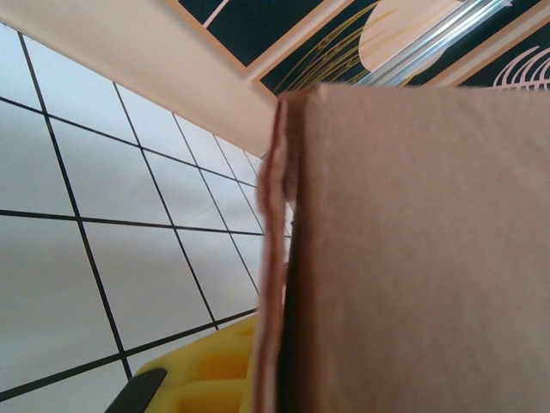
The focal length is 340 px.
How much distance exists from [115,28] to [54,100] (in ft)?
0.443

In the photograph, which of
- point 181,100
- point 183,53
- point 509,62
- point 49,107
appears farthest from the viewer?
point 509,62

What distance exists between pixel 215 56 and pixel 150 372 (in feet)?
1.583

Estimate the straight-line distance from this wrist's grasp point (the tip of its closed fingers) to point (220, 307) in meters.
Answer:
0.239

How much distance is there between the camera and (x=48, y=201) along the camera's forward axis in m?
0.228

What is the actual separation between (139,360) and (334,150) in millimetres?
210

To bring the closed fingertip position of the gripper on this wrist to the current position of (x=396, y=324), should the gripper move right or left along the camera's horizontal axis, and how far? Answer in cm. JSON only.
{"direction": "right", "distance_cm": 1.8}

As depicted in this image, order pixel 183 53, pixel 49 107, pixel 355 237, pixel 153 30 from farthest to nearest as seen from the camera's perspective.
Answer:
pixel 183 53
pixel 153 30
pixel 49 107
pixel 355 237

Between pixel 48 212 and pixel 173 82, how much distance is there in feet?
1.006

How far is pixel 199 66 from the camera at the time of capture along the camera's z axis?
18.72 inches

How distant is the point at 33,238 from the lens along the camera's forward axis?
20.5 centimetres

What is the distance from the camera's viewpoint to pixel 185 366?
65 mm

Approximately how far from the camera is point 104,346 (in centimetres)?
20.3

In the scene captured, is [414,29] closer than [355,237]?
No

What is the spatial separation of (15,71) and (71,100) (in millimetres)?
45

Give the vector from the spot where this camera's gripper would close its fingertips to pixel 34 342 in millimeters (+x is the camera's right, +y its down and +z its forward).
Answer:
(-125, 35, 80)

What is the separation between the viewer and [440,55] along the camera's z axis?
685 millimetres

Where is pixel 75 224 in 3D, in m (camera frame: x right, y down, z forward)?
(-0.139, 0.012, 0.236)

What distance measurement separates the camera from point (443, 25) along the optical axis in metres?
0.658

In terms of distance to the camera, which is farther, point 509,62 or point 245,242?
point 509,62

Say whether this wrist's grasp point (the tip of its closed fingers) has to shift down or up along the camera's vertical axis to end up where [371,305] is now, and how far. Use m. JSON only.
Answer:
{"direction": "up", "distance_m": 0.019}

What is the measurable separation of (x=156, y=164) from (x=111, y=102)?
0.269 ft

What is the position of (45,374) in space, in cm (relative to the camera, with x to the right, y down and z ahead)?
(-11.5, 8.4, 16.9)

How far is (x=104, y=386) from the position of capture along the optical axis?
190mm

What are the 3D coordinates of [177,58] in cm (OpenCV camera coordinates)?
(-12.6, -19.8, 44.5)

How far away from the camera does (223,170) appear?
517 millimetres
